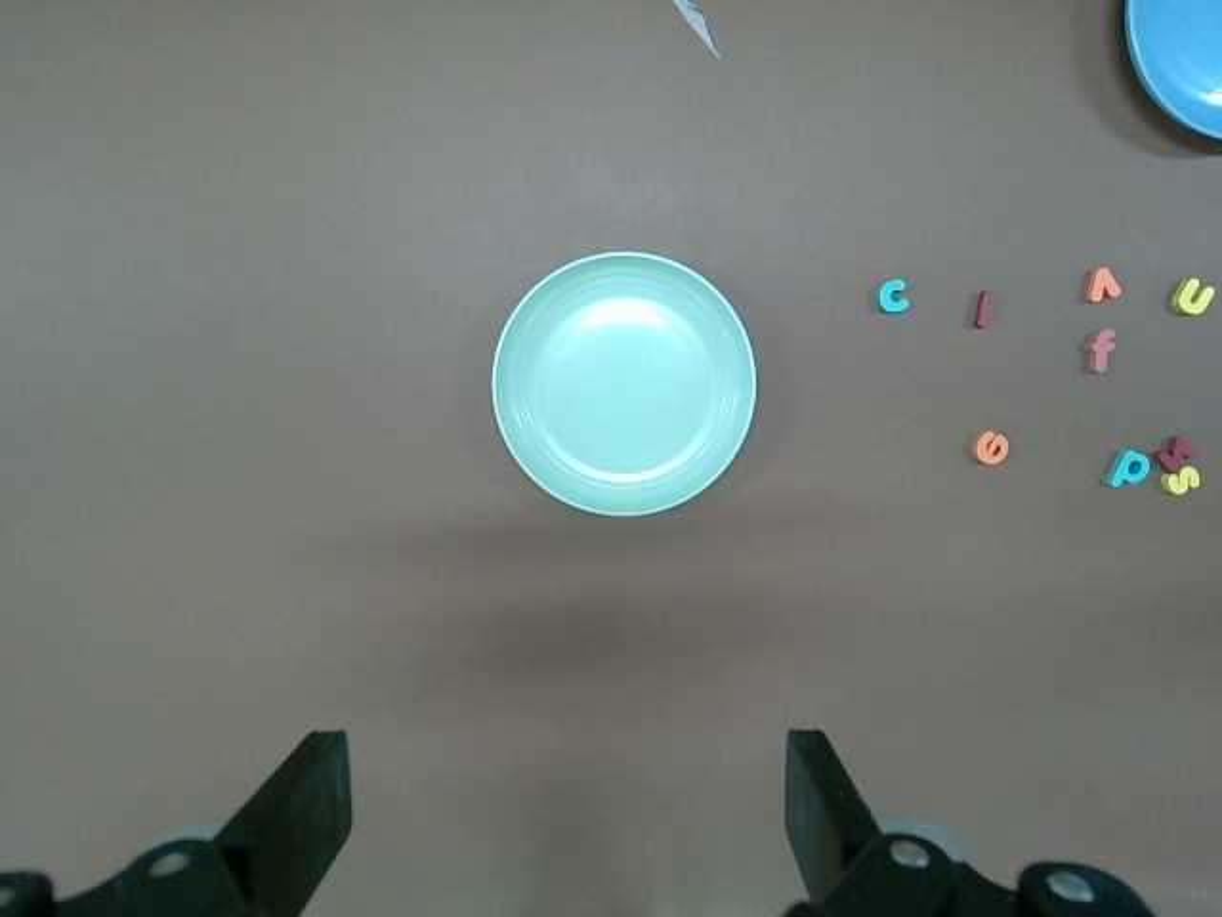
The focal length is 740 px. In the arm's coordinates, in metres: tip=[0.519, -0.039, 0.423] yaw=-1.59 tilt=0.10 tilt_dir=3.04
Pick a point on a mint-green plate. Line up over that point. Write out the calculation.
Mint-green plate: at (625, 363)
Where the gripper would land: (607, 443)
Gap right in the image ≈ 0.015 m
Gap up in the image ≈ 0.061 m
Image right, in the arm's axes = (cos(yaw), sin(yaw)) = (cos(-1.59), sin(-1.59)) = (-0.019, -1.000)
Image up, in the arm's axes = (-sin(yaw), cos(yaw)) = (1.000, -0.019)
Move = gap right × image right + gap up × image up = 0.015 × (-0.019, -1.000) + 0.061 × (1.000, -0.019) = (0.061, -0.016) m
Goal = tip + move = (0.519, -0.039) + (0.061, -0.016) = (0.580, -0.055) m
Length of the move = √(0.061² + (-0.016)²) = 0.063 m
Lined up to begin with (within 0.02 m)? 0.063 ≥ 0.02, so no
